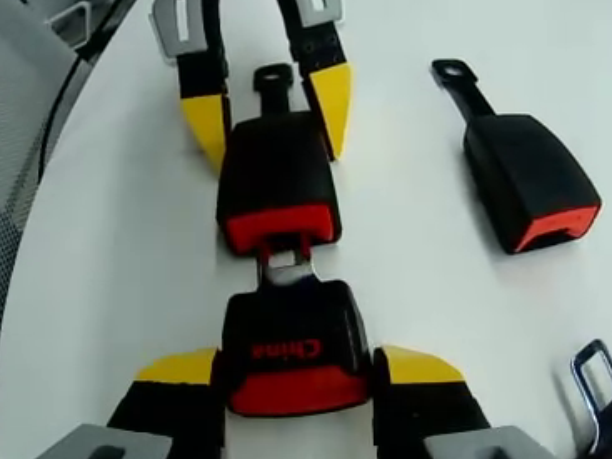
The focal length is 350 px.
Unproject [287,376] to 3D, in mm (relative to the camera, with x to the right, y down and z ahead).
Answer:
(-5, 48, 108)

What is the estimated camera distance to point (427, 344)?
0.441 feet

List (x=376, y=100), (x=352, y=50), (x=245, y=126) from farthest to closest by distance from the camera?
(x=352, y=50) → (x=376, y=100) → (x=245, y=126)

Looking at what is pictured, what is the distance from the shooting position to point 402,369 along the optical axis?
9.5 cm

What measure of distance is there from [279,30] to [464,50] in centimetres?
17.0

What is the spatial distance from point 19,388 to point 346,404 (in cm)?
17.2

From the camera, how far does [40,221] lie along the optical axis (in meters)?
0.195

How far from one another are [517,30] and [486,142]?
0.229m

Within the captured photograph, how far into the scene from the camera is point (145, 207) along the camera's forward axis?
0.624 feet

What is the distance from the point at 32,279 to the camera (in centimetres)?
16.9

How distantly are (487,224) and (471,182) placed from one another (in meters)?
0.027

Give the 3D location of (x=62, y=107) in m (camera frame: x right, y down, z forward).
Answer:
(-0.247, -0.120, 0.281)

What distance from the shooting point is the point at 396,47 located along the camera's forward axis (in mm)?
256

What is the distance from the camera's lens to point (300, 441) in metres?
0.118

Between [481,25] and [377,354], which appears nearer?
[377,354]

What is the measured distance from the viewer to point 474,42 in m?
0.256

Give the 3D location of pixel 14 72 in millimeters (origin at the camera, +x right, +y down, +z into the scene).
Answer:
(-284, -147, 231)

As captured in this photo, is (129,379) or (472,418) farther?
(129,379)

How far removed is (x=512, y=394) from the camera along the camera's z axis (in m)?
0.116

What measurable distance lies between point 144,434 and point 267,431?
0.229ft

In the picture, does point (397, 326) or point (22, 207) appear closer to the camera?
point (397, 326)

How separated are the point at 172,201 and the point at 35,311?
4.28 inches

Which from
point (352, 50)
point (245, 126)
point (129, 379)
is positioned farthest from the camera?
point (352, 50)
